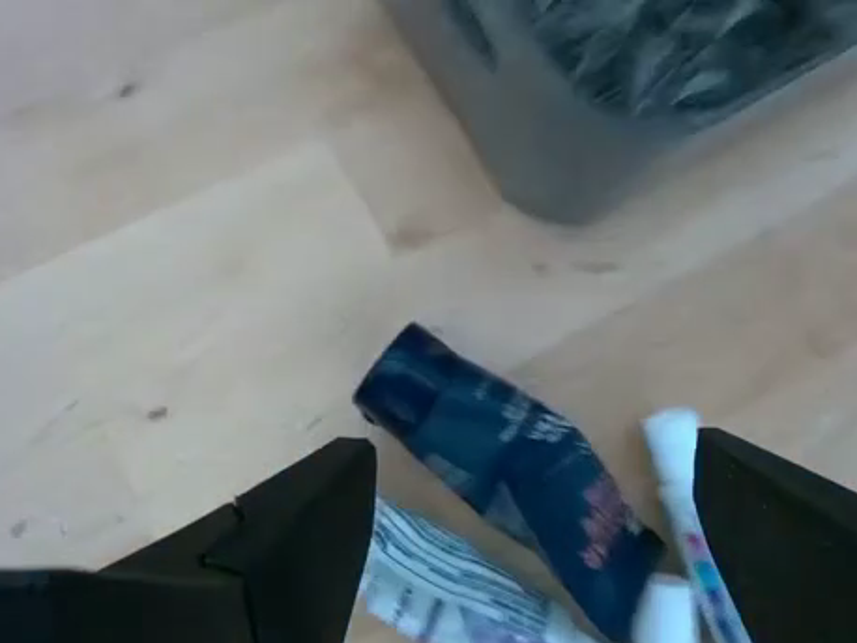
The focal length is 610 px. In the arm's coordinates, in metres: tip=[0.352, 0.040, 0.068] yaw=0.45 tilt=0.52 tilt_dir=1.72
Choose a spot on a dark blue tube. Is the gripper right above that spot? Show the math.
Dark blue tube: at (500, 466)
Where the gripper would land: (478, 443)
Error right in the image ≈ 0.007 m
Error up in the image ≈ -0.007 m
Image right, in the arm's axes = (cos(yaw), sin(yaw)) = (cos(0.45), sin(0.45)) = (0.900, 0.435)
Image up, in the arm's axes = (-sin(yaw), cos(yaw)) = (-0.435, 0.900)
Move = error right * image right + error up * image up = 0.007 * (0.900, 0.435) + (-0.007) * (-0.435, 0.900) = (0.009, -0.003) m
Goal = tip + move = (0.352, 0.040) + (0.009, -0.003) = (0.361, 0.037) m
Distance to move = sqrt(0.009^2 + (-0.003)^2) = 0.009 m
Lined up (within 0.02 m)? 0.009 < 0.02, so yes
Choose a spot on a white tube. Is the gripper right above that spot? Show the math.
White tube: at (680, 533)
Where the gripper would land: (478, 443)
Error right in the image ≈ 0.061 m
Error up in the image ≈ -0.027 m
Image right, in the arm's axes = (cos(yaw), sin(yaw)) = (cos(0.45), sin(0.45)) = (0.900, 0.435)
Image up, in the arm's axes = (-sin(yaw), cos(yaw)) = (-0.435, 0.900)
Move = error right * image right + error up * image up = 0.061 * (0.900, 0.435) + (-0.027) * (-0.435, 0.900) = (0.067, 0.002) m
Goal = tip + move = (0.352, 0.040) + (0.067, 0.002) = (0.419, 0.042) m
Distance to move = sqrt(0.067^2 + 0.002^2) = 0.067 m
Lined up (within 0.02 m)? 0.067 >= 0.02, so no
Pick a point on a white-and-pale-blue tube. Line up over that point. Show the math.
White-and-pale-blue tube: at (433, 597)
Where the gripper would land: (478, 443)
Error right in the image ≈ -0.011 m
Error up in the image ≈ -0.042 m
Image right, in the arm's axes = (cos(yaw), sin(yaw)) = (cos(0.45), sin(0.45)) = (0.900, 0.435)
Image up, in the arm's axes = (-sin(yaw), cos(yaw)) = (-0.435, 0.900)
Move = error right * image right + error up * image up = -0.011 * (0.900, 0.435) + (-0.042) * (-0.435, 0.900) = (0.008, -0.043) m
Goal = tip + move = (0.352, 0.040) + (0.008, -0.043) = (0.360, -0.003) m
Distance to move = sqrt(0.008^2 + (-0.043)^2) = 0.044 m
Lined up to begin with (within 0.02 m)? 0.044 >= 0.02, so no
